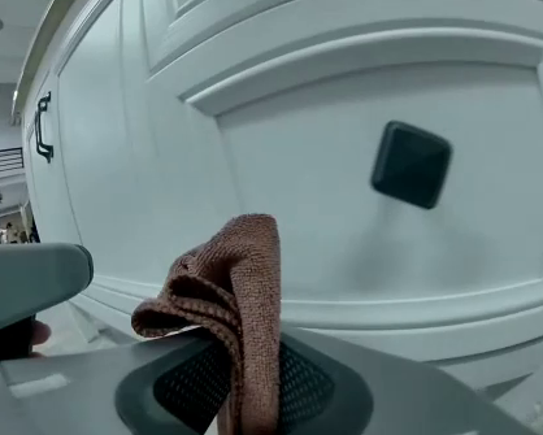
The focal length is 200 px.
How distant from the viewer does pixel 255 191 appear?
11.1 centimetres

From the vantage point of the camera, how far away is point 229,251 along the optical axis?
8.0cm

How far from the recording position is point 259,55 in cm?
8.7

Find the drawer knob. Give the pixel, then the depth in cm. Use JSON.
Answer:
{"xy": [409, 164], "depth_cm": 7.5}

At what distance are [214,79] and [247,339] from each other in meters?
0.133

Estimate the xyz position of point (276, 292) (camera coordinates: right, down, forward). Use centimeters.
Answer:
(0.2, 3.1, 7.7)

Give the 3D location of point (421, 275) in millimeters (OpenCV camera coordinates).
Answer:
(82, 31, 91)

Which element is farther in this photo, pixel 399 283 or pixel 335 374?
pixel 399 283

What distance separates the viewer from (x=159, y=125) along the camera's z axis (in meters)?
0.118

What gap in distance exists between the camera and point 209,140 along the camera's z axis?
4.33 inches

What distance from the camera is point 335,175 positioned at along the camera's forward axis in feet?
0.316

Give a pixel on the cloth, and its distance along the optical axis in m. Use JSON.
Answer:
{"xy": [230, 320], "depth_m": 0.072}

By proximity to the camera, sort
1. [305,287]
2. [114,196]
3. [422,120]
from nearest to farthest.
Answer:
[422,120] → [305,287] → [114,196]

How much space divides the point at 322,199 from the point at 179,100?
10.7 centimetres

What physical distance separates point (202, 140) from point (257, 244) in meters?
0.074

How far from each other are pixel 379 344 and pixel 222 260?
10.5cm

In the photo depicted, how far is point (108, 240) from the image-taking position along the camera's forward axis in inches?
7.17

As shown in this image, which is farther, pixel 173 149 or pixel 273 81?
pixel 173 149

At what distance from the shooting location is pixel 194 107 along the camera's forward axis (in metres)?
0.106
